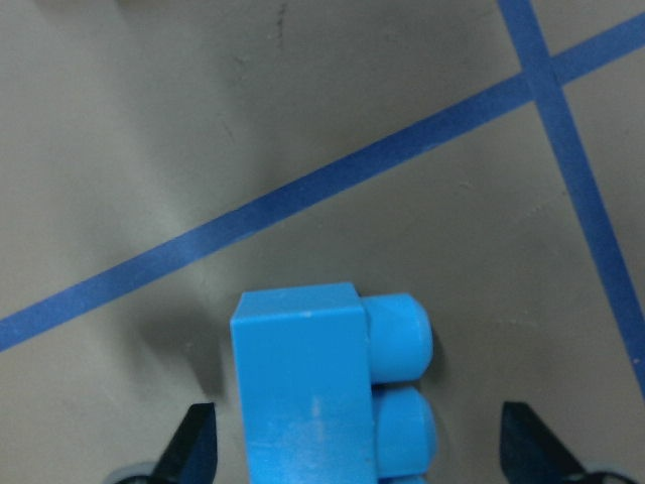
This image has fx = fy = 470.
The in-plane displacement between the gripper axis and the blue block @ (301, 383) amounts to 19 mm to the left and 21 mm up.
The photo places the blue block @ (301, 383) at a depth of 131 mm.
